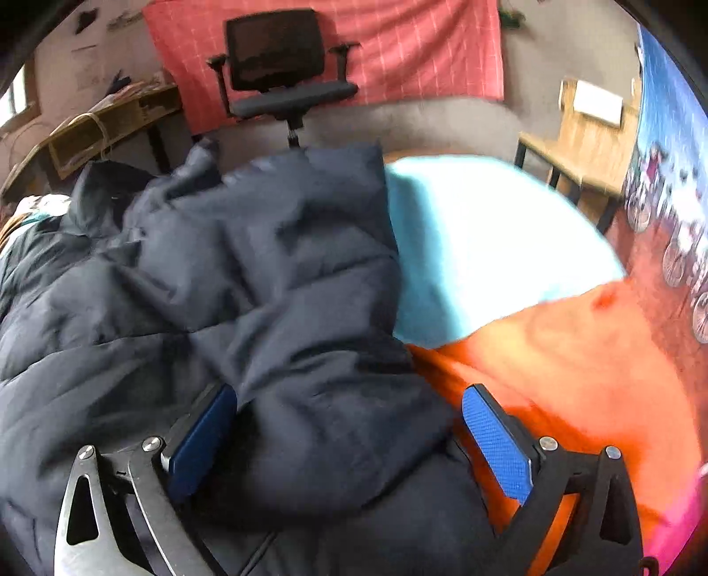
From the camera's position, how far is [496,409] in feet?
0.27

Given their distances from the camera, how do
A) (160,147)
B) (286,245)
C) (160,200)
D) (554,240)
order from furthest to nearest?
(160,147) > (160,200) > (554,240) > (286,245)

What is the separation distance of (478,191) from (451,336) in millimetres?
112

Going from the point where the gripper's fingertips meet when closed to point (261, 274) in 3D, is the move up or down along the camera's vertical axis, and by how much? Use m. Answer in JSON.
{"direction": "up", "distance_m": 0.051}

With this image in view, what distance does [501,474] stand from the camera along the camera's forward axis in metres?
0.07

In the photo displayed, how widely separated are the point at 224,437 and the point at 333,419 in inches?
1.65

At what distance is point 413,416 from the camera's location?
8.8cm

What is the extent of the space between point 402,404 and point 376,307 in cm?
3.9

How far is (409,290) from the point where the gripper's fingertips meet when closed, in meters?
0.06

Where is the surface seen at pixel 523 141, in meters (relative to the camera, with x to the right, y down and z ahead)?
(0.529, -0.500, 0.578)

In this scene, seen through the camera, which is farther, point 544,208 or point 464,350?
point 544,208

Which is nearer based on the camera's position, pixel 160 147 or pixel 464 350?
pixel 464 350

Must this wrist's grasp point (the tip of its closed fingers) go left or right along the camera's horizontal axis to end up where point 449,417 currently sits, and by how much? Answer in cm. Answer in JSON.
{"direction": "right", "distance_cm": 3.8}

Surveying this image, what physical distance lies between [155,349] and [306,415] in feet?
0.25

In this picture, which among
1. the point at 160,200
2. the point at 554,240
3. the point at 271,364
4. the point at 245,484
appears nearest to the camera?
the point at 245,484

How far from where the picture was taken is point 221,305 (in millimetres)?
113

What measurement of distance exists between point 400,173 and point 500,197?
0.08 m

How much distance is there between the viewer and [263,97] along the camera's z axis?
754mm

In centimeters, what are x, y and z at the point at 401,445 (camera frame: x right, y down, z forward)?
(1.8, 4.6, 8.2)

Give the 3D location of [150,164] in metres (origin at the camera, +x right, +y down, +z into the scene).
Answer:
(-1.146, -0.826, 1.104)

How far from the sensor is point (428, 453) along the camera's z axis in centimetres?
8.3

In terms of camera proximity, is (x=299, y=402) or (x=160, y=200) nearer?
(x=299, y=402)

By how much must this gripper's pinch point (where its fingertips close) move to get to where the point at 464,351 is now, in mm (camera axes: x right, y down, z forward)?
(59, -14, 1)

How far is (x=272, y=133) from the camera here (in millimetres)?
1208

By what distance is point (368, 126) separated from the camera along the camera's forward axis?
1230 mm

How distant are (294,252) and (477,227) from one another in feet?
0.38

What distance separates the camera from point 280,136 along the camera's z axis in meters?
1.23
